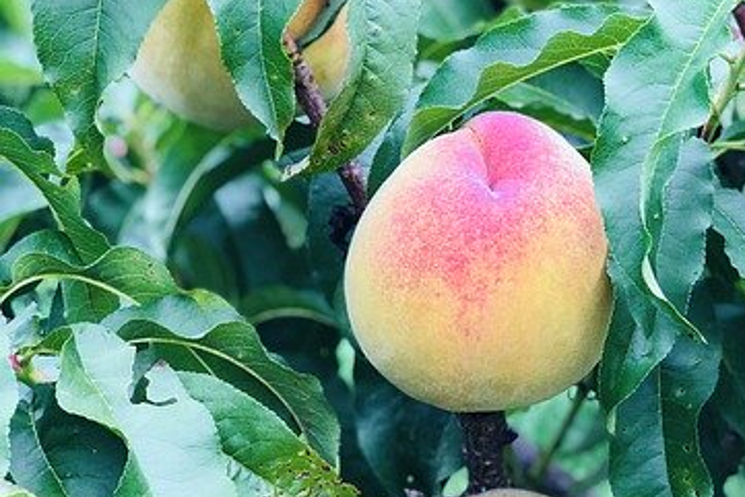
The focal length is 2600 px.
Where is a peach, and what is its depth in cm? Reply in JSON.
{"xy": [481, 269], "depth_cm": 64.0}
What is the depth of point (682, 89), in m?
0.614
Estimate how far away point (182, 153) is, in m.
0.851
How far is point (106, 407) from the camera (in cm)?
61.4
